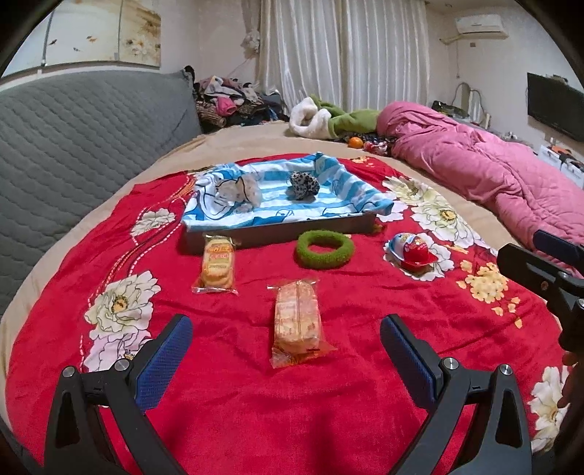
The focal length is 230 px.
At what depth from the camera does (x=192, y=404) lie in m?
0.146

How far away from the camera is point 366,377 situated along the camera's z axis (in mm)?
161

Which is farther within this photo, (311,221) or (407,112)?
(407,112)

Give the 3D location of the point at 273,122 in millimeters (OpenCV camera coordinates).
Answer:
(-137, -1140, 1794)

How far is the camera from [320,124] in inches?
38.86

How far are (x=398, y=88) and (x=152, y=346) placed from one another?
3271 mm

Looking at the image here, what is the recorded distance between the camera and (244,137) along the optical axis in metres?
1.126

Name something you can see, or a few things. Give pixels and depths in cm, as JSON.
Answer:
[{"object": "towel-lined tray", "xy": [277, 230], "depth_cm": 32.9}, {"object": "red floral blanket", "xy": [256, 402], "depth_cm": 14.8}, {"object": "wrapped snack pack", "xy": [298, 323], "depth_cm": 18.0}]

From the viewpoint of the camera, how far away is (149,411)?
134mm

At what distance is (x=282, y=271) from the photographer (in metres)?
0.285

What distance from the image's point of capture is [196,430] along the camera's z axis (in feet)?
0.417

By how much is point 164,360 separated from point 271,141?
1.043 meters

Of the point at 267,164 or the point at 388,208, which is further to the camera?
the point at 267,164

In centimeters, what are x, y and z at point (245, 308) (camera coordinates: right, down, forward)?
(-4.7, 6.2, 23.4)

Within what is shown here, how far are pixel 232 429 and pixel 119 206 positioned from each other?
1.839 ft

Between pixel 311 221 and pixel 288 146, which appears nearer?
pixel 311 221

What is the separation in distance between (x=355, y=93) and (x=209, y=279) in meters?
2.848

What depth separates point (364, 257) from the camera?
0.973 ft
